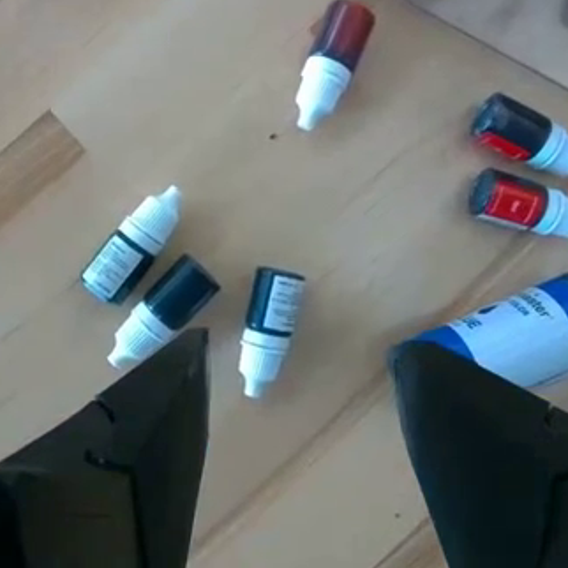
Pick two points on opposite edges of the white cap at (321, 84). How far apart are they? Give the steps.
Real size ≈ 2.7 cm
Edges: (300, 127), (333, 61)
Apparent size = √((333 − 300)² + (127 − 61)²) = 74 px
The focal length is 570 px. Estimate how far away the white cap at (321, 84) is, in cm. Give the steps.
Distance = focal length × real size ÷ apparent size = 570 × 2.7 ÷ 74 = 20.8 cm
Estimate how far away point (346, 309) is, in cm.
22.7
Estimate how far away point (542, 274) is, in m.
0.234
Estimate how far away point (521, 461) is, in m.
0.067
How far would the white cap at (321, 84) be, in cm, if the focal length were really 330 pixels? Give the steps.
Distance = focal length × real size ÷ apparent size = 330 × 2.7 ÷ 74 = 12.0 cm
